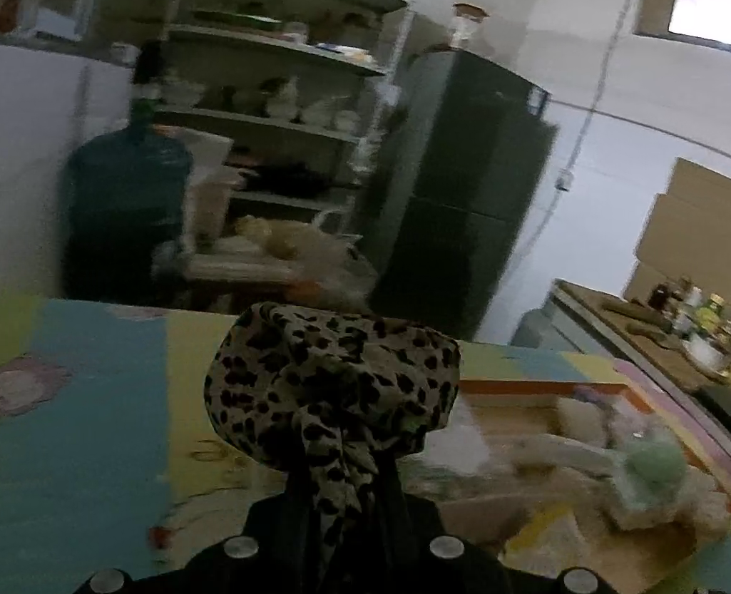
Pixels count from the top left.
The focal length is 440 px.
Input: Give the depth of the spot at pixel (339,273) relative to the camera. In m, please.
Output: 1.13
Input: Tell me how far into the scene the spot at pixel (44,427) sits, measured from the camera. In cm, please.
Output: 22
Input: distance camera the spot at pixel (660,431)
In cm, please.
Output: 35
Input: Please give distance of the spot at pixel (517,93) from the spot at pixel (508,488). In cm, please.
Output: 200
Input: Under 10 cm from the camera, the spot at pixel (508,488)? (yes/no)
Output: no
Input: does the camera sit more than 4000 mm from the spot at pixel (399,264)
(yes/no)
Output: no
